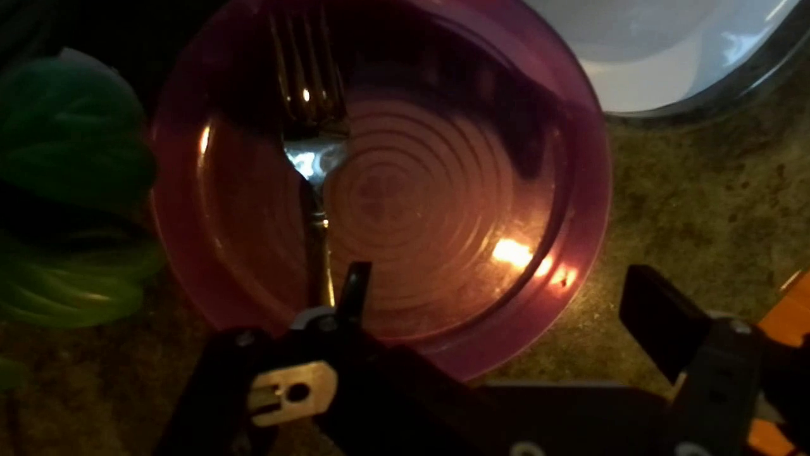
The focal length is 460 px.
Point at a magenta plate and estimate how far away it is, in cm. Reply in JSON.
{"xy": [468, 192], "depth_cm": 20.8}
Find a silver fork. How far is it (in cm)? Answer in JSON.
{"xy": [311, 86], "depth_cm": 17.6}
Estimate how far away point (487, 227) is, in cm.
21.4
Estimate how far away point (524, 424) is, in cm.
7.5
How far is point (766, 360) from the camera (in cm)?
10.5
